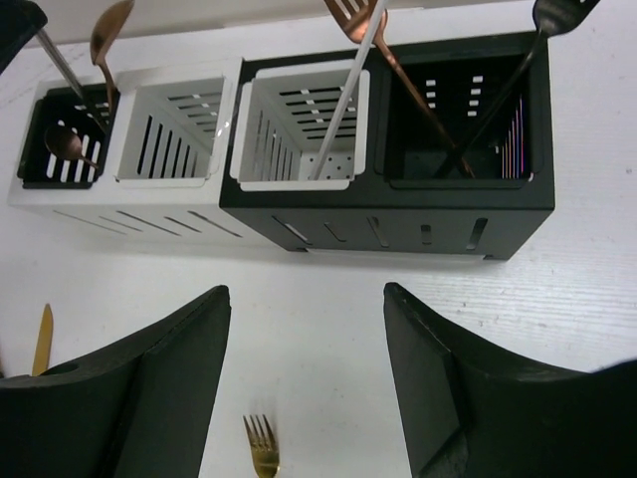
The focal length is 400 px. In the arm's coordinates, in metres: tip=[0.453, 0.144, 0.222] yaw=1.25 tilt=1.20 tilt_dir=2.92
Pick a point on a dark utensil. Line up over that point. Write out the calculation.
Dark utensil: at (558, 15)
Spot straight below the gripper: (377, 334)
Gap right in the image: about 0.121 m
Gap up in the image: about 0.140 m
Image right, in the arm's axes = (cos(yaw), sin(yaw)) = (cos(1.25), sin(1.25)) = (0.315, 0.949)
Image up, in the arm's axes = (-sin(yaw), cos(yaw)) = (-0.949, 0.315)
Move = gap right * image right + gap up * image up = 0.121 * (0.315, 0.949) + 0.140 * (-0.949, 0.315) = (-0.095, 0.159) m
New position = tip + move = (0.453, 0.144) + (-0.095, 0.159) = (0.358, 0.303) m
Length of the move = sqrt((-0.095)^2 + 0.159^2) = 0.185 m
Lined up before moving (within 0.02 m)? 0.185 >= 0.02, so no
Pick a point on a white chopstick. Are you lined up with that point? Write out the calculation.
White chopstick: at (346, 94)
Spot straight below the gripper: (377, 334)
Gap right in the image: about 0.006 m, after correcting for the viewing angle (in raw pixels, the point is left of the landing spot)
Gap up in the image: about 0.137 m
Image right, in the arm's axes = (cos(yaw), sin(yaw)) = (cos(1.25), sin(1.25)) = (0.315, 0.949)
Image up, in the arm's axes = (-sin(yaw), cos(yaw)) = (-0.949, 0.315)
Move = gap right * image right + gap up * image up = 0.006 * (0.315, 0.949) + 0.137 * (-0.949, 0.315) = (-0.128, 0.049) m
New position = tip + move = (0.453, 0.144) + (-0.128, 0.049) = (0.325, 0.193) m
Length of the move = sqrt((-0.128)^2 + 0.049^2) = 0.137 m
Lined up (within 0.02 m)? 0.137 >= 0.02, so no
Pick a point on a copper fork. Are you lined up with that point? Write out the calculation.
Copper fork: at (360, 18)
Spot straight below the gripper: (377, 334)
Gap right in the image: about 0.022 m, after correcting for the viewing angle (in raw pixels, the point is left of the landing spot)
Gap up in the image: about 0.163 m
Image right, in the arm's axes = (cos(yaw), sin(yaw)) = (cos(1.25), sin(1.25)) = (0.315, 0.949)
Image up, in the arm's axes = (-sin(yaw), cos(yaw)) = (-0.949, 0.315)
Move = gap right * image right + gap up * image up = 0.022 * (0.315, 0.949) + 0.163 * (-0.949, 0.315) = (-0.148, 0.072) m
New position = tip + move = (0.453, 0.144) + (-0.148, 0.072) = (0.305, 0.216) m
Length of the move = sqrt((-0.148)^2 + 0.072^2) = 0.165 m
Lined up (within 0.02 m)? 0.165 >= 0.02, so no
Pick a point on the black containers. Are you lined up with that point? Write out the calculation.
Black containers: at (398, 213)
Spot straight below the gripper: (377, 334)
Gap right in the image: about 0.032 m
Gap up in the image: about 0.056 m
Image right, in the arm's axes = (cos(yaw), sin(yaw)) = (cos(1.25), sin(1.25)) = (0.315, 0.949)
Image up, in the arm's axes = (-sin(yaw), cos(yaw)) = (-0.949, 0.315)
Move = gap right * image right + gap up * image up = 0.032 * (0.315, 0.949) + 0.056 * (-0.949, 0.315) = (-0.043, 0.048) m
New position = tip + move = (0.453, 0.144) + (-0.043, 0.048) = (0.410, 0.192) m
Length of the move = sqrt((-0.043)^2 + 0.048^2) = 0.064 m
Lined up (within 0.02 m)? 0.064 >= 0.02, so no
